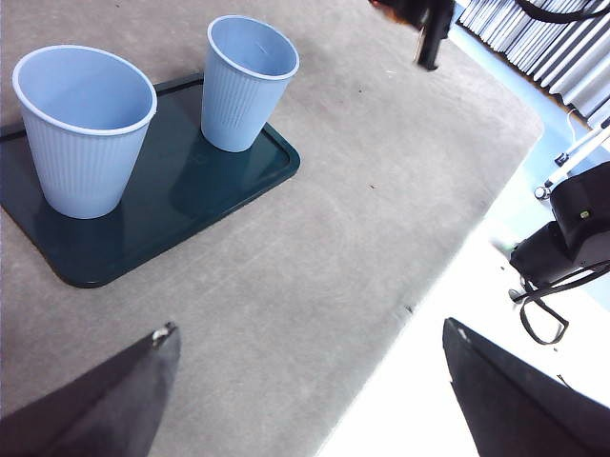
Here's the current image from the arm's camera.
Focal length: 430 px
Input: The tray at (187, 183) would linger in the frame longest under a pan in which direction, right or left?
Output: left
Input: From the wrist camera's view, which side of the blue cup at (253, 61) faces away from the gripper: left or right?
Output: left
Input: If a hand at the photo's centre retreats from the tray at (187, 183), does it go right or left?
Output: right
